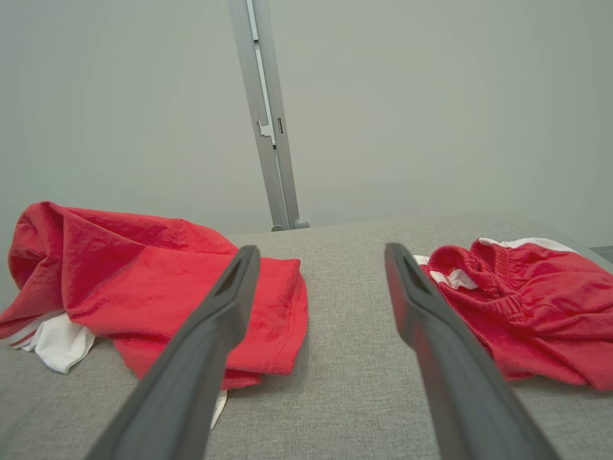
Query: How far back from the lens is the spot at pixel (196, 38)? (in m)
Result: 0.658 m
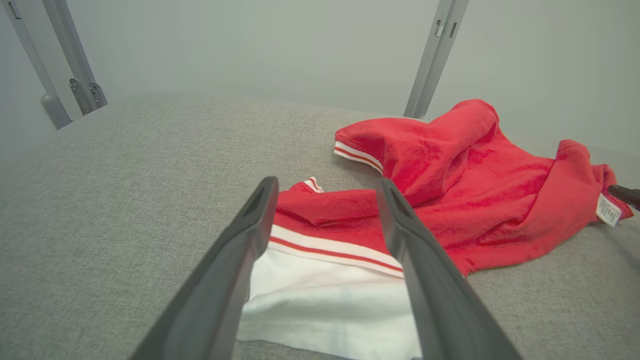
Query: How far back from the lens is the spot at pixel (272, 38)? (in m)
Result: 0.643 m
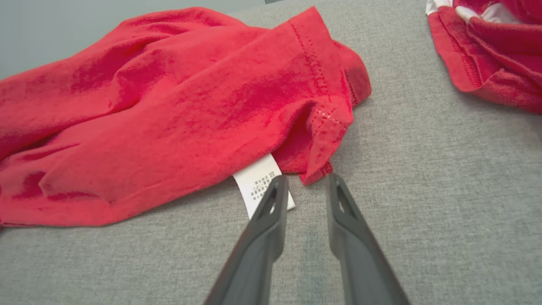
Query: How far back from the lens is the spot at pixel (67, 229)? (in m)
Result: 0.175 m
